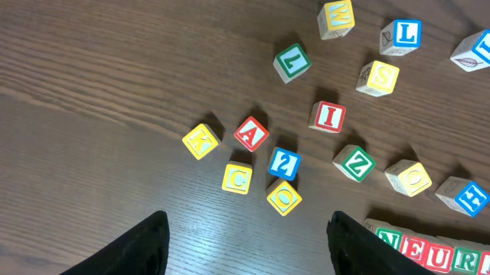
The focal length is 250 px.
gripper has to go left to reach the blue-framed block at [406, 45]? no
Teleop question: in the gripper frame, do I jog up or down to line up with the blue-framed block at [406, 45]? up
